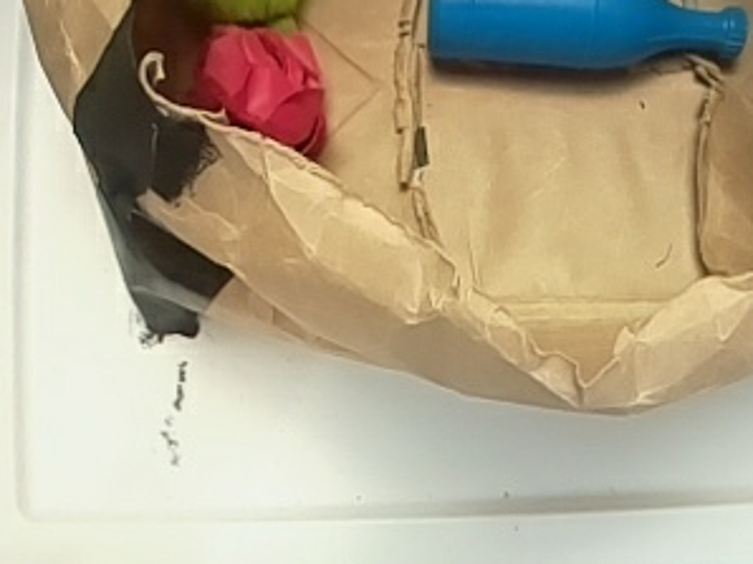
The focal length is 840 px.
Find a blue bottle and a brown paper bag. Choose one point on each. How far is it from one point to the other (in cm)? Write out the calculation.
Blue bottle: pixel (579, 18), depth ≈ 27.5 cm
Brown paper bag: pixel (602, 241), depth ≈ 29.3 cm
Gap in the image plane ≈ 7.3 cm
Depth gap = 29.3 - 27.5 = 1.8 cm
Straight-line distance = √(gap in the image plane² + depth gap²) = √(7.3² + 1.8²) = 7.5 cm
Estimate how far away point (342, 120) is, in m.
0.30
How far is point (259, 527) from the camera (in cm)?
28.6
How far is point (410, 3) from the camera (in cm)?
29.9
